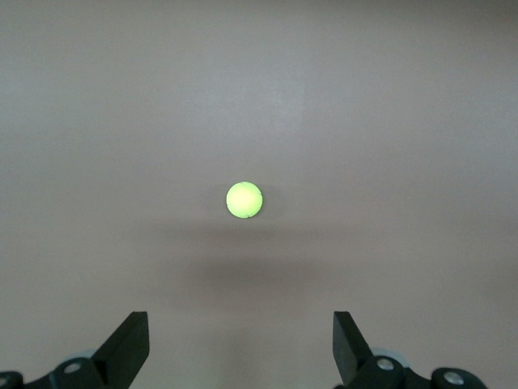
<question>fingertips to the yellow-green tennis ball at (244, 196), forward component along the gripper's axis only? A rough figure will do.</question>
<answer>Roughly 40 cm ahead of the tips.</answer>
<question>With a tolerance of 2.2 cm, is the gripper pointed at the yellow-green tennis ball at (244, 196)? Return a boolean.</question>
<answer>False</answer>
